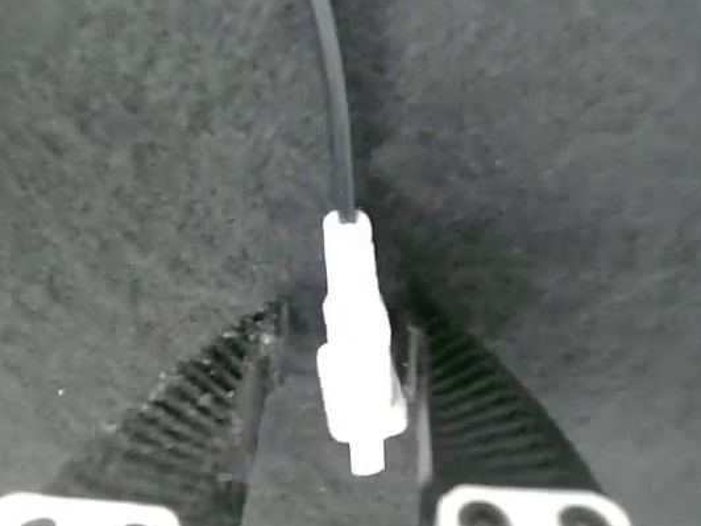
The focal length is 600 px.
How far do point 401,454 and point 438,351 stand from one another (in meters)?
0.047

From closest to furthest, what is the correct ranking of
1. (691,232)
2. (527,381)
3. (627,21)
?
1. (627,21)
2. (691,232)
3. (527,381)

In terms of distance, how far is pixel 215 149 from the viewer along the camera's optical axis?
0.100m

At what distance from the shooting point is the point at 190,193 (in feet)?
0.346

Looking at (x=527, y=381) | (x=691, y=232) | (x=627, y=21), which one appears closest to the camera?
(x=627, y=21)

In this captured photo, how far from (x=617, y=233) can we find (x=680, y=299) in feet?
0.065

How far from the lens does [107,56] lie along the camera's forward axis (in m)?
0.091

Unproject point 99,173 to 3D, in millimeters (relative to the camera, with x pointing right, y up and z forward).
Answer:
(-44, 16, 104)

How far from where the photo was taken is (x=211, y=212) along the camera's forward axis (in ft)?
0.353

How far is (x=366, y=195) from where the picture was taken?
10.3cm

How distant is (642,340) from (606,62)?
57 mm

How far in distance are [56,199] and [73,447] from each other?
0.257ft

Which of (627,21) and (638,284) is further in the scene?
(638,284)

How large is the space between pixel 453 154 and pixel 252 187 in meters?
0.035

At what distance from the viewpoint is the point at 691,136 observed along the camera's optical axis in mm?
93

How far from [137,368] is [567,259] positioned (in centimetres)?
9.4

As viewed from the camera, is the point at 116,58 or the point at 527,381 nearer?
the point at 116,58

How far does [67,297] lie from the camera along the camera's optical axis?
123mm

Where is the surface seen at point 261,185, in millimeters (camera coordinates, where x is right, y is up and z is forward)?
(-16, 14, 103)

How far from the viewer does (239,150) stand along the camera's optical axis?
100 millimetres

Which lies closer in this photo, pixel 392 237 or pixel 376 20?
pixel 376 20

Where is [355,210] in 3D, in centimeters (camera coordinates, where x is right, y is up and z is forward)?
(0.1, 0.9, 10.1)

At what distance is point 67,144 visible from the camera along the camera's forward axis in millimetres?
101
